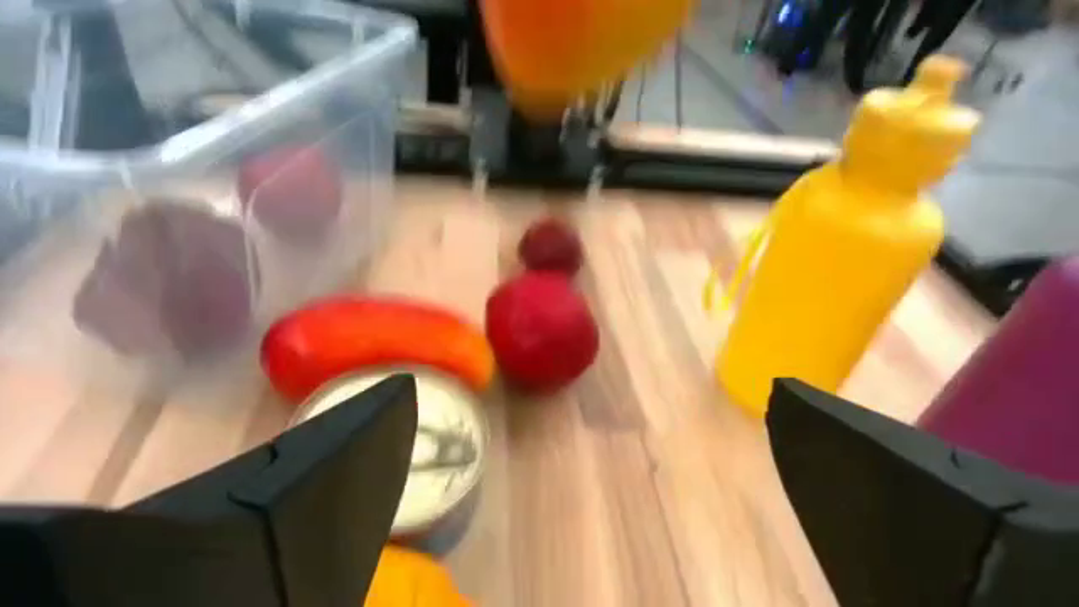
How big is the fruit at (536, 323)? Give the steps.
Actual span ≈ 6.7 cm
Edge pixels: (514, 278), (567, 384)
Span in the image = √((567 - 514)² + (384 - 278)²) = 119 px
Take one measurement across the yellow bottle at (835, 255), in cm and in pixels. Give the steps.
Actual span ≈ 18.4 cm
Edge pixels: (733, 397), (950, 98)
Span in the image = √((950 - 733)² + (397 - 98)²) = 369 px
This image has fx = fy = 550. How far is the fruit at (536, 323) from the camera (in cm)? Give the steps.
Depth = focal length × actual span / span in the image = 550 × 6.7 / 119 = 31.0 cm
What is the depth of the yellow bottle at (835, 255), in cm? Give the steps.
Depth = focal length × actual span / span in the image = 550 × 18.4 / 369 = 27.4 cm
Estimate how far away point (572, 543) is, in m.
0.254
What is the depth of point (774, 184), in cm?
56.2
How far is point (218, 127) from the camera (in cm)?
21.0
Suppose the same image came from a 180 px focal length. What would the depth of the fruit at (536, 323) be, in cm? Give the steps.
Depth = focal length × actual span / span in the image = 180 × 6.7 / 119 = 10.1 cm
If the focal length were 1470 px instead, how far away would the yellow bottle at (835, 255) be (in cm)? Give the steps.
Depth = focal length × actual span / span in the image = 1470 × 18.4 / 369 = 73.3 cm
